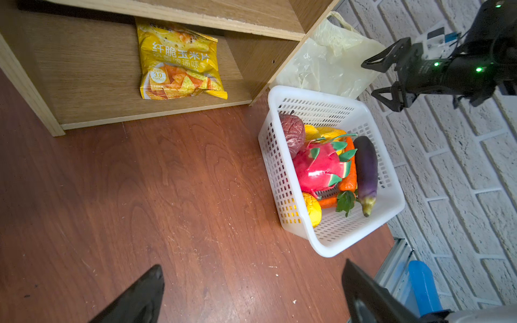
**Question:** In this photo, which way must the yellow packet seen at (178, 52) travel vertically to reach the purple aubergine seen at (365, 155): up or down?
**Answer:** down

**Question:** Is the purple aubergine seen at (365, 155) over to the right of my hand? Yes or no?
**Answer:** Yes.

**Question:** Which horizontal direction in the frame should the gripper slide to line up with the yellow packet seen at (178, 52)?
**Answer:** left

